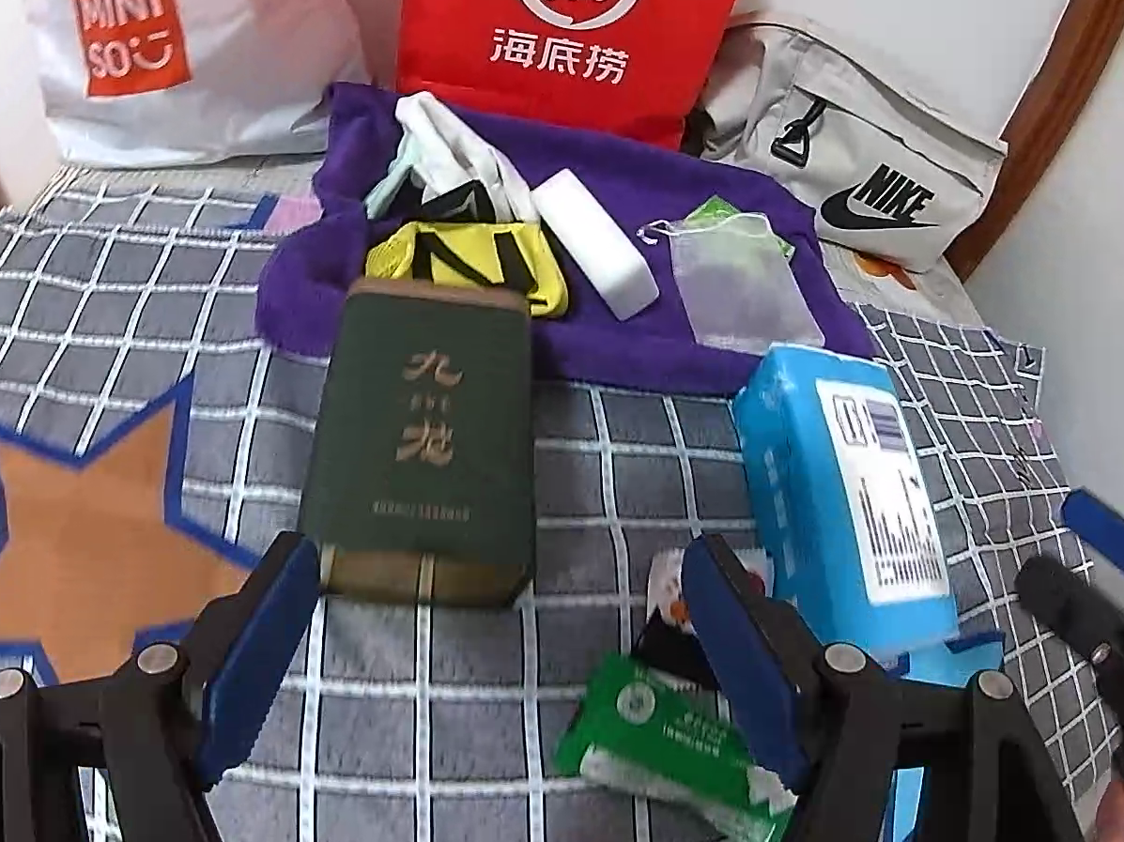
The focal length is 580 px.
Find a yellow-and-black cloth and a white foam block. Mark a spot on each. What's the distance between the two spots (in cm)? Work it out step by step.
Yellow-and-black cloth: at (473, 265), depth ~ 30.9 cm
White foam block: at (595, 237), depth ~ 29.7 cm
Gap across the image ~ 6.7 cm
Depth gap = 30.9 - 29.7 = 1.2 cm
Total distance = sqrt(gap across the image**2 + depth gap**2) = sqrt(6.7**2 + 1.2**2) = 6.8 cm
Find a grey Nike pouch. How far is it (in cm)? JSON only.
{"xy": [868, 152], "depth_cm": 38.2}
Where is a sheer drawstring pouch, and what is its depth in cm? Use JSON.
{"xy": [736, 274], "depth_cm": 34.5}
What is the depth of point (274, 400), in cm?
25.8
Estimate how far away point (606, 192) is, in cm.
40.4
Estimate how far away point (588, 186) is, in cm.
40.4
